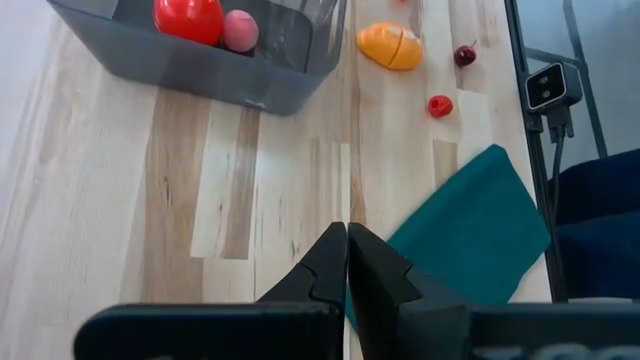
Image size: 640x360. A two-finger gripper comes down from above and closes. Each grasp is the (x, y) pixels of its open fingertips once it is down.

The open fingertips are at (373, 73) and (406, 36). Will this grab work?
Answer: Yes

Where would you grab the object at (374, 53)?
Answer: [[362, 15], [392, 84]]

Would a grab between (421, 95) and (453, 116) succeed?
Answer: Yes

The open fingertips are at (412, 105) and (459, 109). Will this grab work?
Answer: Yes

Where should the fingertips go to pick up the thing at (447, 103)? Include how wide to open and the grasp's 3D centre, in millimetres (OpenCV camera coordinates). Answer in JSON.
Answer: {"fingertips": [[436, 93], [437, 126]], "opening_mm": 41, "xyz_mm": [125, -81, 354]}

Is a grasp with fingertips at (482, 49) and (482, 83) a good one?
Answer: No

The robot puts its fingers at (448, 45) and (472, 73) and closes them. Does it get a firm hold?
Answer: Yes

